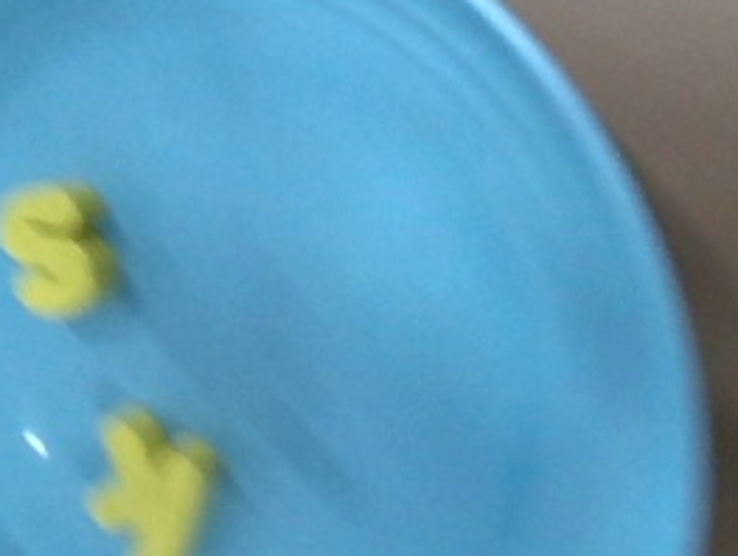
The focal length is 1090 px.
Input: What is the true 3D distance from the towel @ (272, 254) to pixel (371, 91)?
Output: I can't spot any towel.
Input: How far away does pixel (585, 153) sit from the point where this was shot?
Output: 16.4cm
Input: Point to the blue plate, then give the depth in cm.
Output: (441, 167), 18.3cm
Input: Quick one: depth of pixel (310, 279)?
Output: 19.8cm
